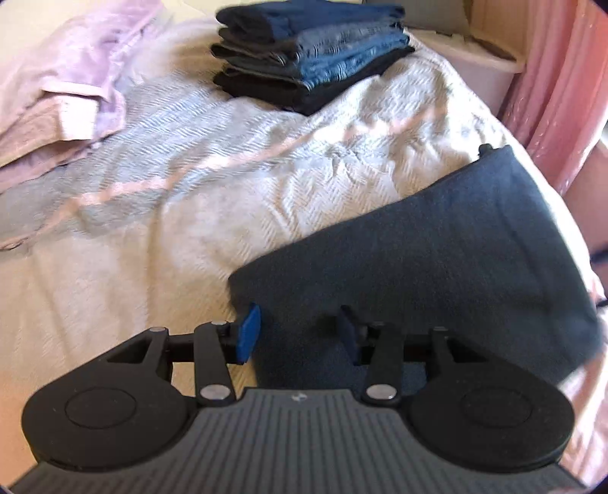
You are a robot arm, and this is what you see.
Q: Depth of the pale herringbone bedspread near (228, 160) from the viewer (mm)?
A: ~308 millimeters
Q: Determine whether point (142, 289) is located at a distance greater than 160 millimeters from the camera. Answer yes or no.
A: yes
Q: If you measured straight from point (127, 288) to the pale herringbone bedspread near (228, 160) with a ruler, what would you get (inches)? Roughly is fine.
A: ~7 inches
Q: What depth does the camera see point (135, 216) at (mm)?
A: ~279 millimeters
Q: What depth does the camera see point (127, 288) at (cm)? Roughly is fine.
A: ~24 centimeters
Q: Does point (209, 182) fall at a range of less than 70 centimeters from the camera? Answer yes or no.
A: yes
